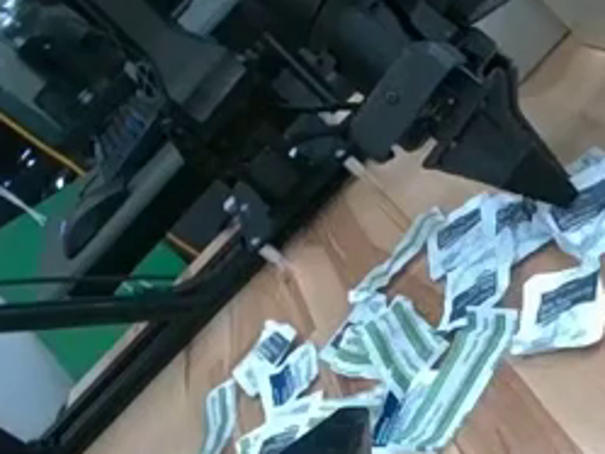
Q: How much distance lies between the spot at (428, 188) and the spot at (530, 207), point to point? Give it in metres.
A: 0.138 metres
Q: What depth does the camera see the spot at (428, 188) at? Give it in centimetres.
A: 56.6 centimetres
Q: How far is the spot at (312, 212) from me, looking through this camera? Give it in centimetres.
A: 71.8 centimetres
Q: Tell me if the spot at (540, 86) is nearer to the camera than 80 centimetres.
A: yep
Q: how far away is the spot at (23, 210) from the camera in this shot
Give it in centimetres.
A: 392.8 centimetres
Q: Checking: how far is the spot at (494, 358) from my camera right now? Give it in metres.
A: 0.372 metres
